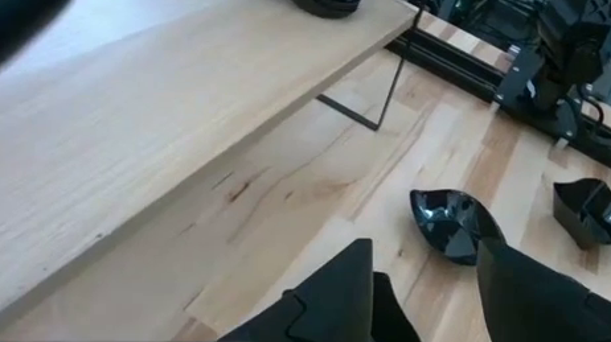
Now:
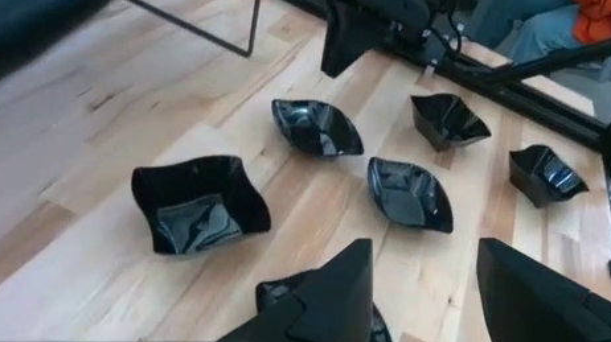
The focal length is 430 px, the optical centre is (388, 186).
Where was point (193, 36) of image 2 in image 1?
[323, 107]
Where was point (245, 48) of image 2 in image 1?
[374, 119]
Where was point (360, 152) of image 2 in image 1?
hidden
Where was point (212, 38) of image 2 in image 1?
[340, 109]
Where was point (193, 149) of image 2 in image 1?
[330, 249]
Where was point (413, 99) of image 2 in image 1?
[555, 185]
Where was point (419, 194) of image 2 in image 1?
hidden
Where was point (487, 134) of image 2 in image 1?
out of view
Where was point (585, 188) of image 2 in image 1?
out of view
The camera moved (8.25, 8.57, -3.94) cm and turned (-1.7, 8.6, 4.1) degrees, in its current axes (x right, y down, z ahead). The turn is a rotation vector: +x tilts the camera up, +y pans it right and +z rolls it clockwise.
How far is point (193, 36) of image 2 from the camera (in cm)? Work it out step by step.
Same point in image 1: (323, 107)
Lens distortion: small
With the camera's turn undone = (323, 107) rotated by (1.7, -8.6, -4.1) degrees = (248, 98)
Shift in y = 98 - 36 = 62 px
Pixels from centre = 98 - 186 = -88 px
Depth = (focal length × move down - pixels from centre × move ahead) / shift = (430 × 8.57 - (-88) × (-3.94)) / 62 = (3685.1 - 346.72) / 62 = 3338.38 / 62 = 53.8 cm
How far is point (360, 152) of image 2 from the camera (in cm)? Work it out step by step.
Same point in image 1: hidden, so can't triangulate
Depth by eye ≈ 45.4 cm
